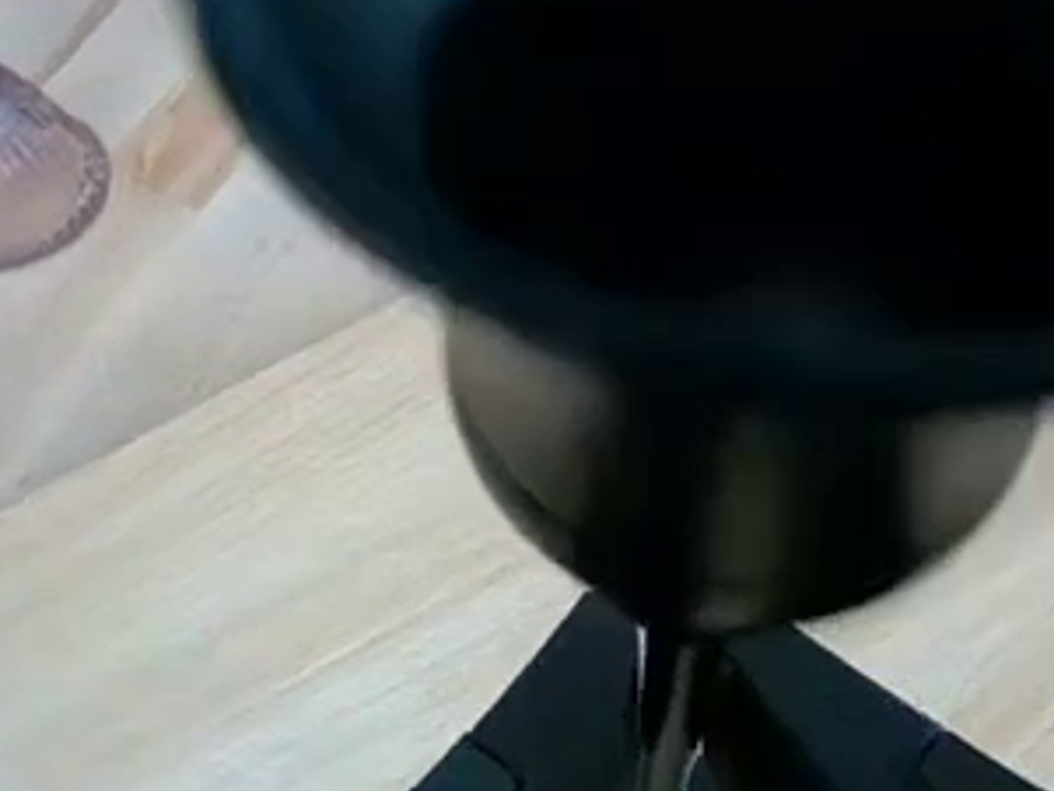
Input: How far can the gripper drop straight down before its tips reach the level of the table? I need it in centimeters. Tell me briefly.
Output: The tips are 15.1 cm up.
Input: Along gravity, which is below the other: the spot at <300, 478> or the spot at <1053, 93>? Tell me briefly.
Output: It's the spot at <300, 478>.
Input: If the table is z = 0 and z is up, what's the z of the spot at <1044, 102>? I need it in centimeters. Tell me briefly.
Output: It's 19.9 cm up.
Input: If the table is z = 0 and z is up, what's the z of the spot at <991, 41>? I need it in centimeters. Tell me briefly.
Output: It's 20.0 cm up.
